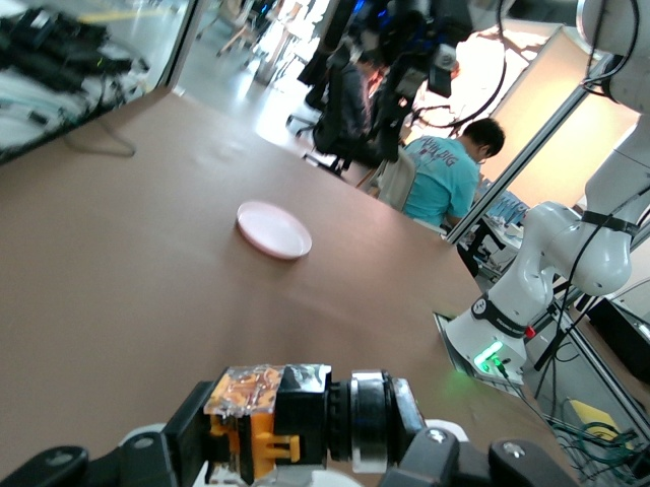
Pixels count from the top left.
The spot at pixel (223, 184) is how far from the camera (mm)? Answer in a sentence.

I'd estimate 973 mm.

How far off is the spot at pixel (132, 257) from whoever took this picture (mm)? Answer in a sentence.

It's 628 mm away.

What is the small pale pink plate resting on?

A brown tabletop

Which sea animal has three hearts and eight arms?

An octopus has three hearts and eight arms.

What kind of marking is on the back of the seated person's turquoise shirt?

White lettering

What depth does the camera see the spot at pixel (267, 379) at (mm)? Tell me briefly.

Somewhere near 149 mm.

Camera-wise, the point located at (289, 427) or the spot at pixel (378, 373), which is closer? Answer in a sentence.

The point located at (289, 427) is nearer.

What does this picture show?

A robot gripper's camera looks over a brown tabletop in a lab or workshop, with a robot arm and people in the background.

